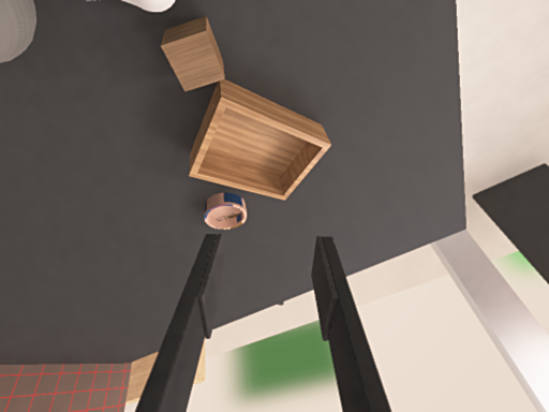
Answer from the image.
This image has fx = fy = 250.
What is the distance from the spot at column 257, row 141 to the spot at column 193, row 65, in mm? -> approx. 95 mm
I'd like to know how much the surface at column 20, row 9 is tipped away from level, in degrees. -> approx. 81 degrees
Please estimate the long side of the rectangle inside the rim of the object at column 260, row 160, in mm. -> approx. 96 mm
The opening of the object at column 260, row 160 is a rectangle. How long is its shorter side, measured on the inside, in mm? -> approx. 72 mm
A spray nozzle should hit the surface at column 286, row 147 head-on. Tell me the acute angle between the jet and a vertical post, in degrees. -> approx. 0 degrees
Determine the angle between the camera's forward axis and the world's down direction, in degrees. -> approx. 52 degrees
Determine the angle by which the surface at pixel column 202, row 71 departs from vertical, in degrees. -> approx. 90 degrees
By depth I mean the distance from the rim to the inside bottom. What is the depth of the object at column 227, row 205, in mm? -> approx. 14 mm
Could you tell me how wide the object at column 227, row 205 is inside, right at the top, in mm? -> approx. 46 mm
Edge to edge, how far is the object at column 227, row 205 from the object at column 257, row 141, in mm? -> approx. 40 mm
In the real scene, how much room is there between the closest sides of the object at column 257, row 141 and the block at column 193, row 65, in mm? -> approx. 10 mm
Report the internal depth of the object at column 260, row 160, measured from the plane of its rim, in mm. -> approx. 27 mm
